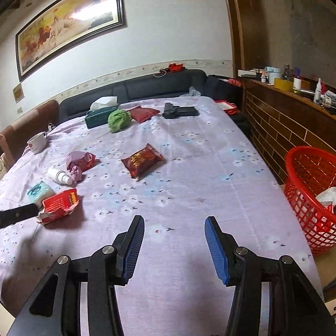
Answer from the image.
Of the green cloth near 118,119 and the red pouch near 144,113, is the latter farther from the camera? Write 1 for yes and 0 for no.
1
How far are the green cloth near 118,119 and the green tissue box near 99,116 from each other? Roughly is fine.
148 millimeters.
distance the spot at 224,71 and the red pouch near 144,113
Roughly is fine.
1488 millimeters.
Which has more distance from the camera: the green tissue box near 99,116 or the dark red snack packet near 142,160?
The green tissue box.
